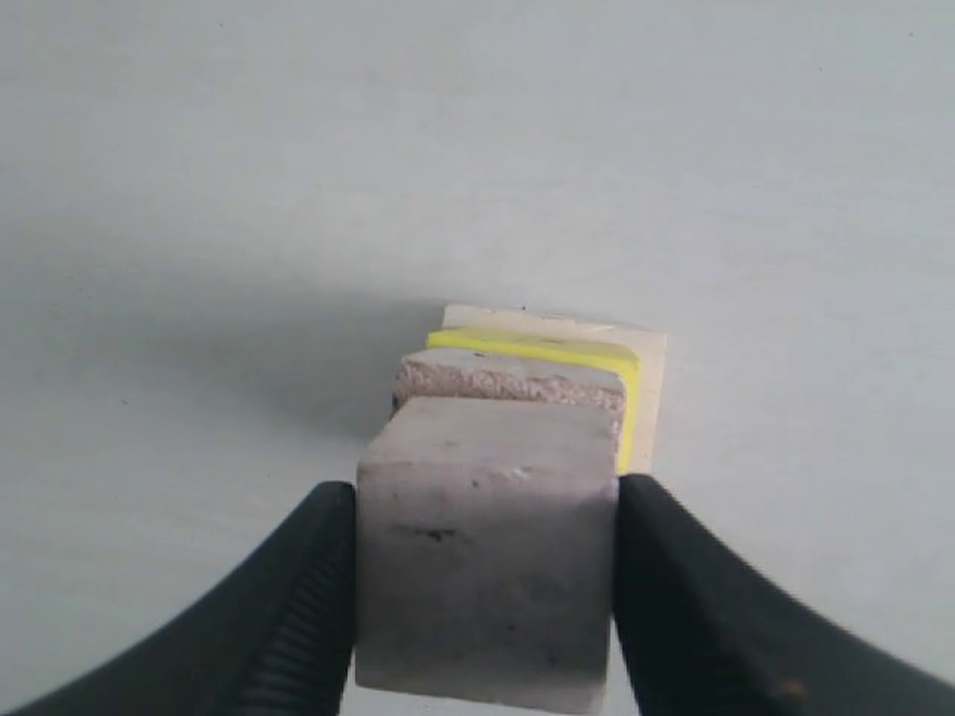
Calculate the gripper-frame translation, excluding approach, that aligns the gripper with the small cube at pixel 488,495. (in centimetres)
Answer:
Shift it 0.0 cm to the right and 1.4 cm up.
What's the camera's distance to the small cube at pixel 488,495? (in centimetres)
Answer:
It's about 10.7 cm away.
